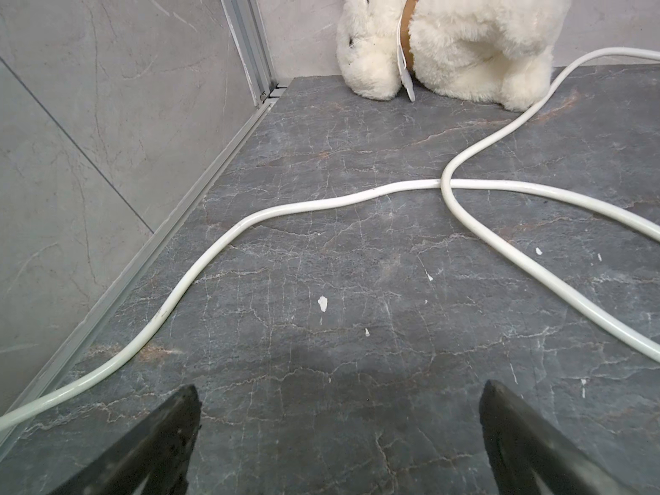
left-right and up-down from the gripper's centerline to the plush dog: 10.6 cm right; 12.0 cm up
the plush dog approach depth from the fingertips: 25.1 cm
